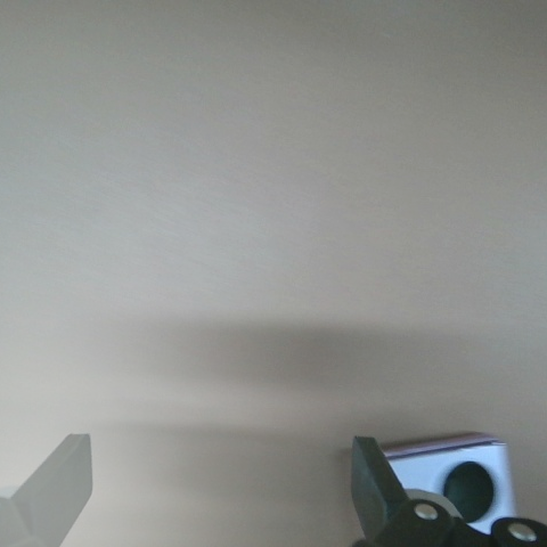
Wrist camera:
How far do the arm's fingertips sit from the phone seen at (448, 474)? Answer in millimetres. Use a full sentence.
The distance separating the phone seen at (448, 474) from the fingertips is 142 mm.
